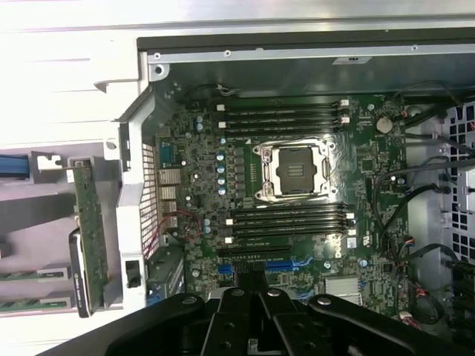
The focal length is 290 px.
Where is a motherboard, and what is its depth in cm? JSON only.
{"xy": [201, 171], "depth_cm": 35.8}
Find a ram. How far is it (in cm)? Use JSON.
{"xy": [286, 231], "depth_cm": 36.2}
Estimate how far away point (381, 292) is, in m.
0.370
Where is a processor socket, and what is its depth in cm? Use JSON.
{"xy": [293, 170], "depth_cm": 35.8}
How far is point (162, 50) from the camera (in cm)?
20.6
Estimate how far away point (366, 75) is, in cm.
28.5
